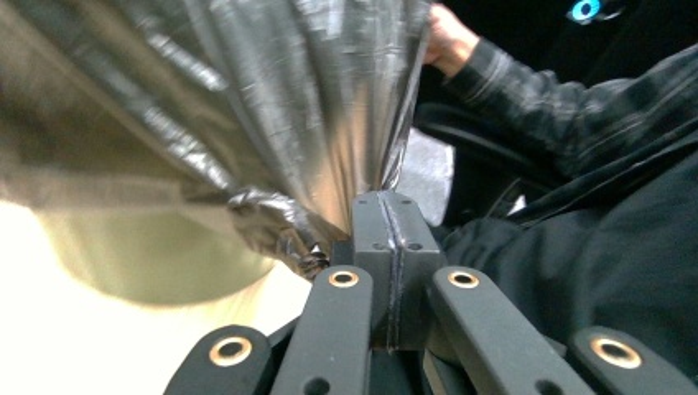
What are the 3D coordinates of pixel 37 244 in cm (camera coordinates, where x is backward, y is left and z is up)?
(-21.5, 18.9, -2.9)

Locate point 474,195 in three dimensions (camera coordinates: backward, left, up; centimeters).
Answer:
(-57.4, -20.6, 0.3)

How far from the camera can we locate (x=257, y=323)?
0.219 metres

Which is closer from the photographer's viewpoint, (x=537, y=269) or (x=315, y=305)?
(x=315, y=305)

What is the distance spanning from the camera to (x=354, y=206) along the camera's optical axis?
115mm

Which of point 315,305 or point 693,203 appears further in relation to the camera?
point 693,203

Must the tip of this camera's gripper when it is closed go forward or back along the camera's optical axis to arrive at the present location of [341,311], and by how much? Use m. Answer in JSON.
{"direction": "back", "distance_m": 0.050}

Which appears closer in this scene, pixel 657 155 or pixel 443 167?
pixel 657 155

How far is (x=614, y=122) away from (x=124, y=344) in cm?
52.1

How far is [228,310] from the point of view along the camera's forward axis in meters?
0.221

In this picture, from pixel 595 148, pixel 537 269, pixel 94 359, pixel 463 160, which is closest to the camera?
pixel 94 359

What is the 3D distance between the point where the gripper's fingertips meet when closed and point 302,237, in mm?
30

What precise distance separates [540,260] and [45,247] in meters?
0.365

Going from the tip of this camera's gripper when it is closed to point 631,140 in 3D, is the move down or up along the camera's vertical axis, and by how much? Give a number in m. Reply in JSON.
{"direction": "up", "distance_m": 0.070}

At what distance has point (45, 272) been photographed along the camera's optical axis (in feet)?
0.672

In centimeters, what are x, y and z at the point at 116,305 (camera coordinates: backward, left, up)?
(-20.3, 13.3, -6.2)

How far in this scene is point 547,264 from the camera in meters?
0.301

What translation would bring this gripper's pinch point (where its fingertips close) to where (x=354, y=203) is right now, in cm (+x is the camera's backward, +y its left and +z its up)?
(-0.5, 0.8, 0.5)

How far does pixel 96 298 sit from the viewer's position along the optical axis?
20.3 centimetres

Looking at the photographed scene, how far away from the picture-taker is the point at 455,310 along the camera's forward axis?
63mm

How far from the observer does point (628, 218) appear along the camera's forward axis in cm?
29.0

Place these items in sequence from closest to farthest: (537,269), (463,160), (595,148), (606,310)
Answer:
1. (606,310)
2. (537,269)
3. (595,148)
4. (463,160)

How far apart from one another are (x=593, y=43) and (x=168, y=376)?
1393 millimetres

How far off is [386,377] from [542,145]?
1.214 ft

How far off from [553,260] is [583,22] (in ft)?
3.766

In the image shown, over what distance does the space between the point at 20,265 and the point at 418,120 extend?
1.426 feet

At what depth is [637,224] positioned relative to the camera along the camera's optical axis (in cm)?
28.1
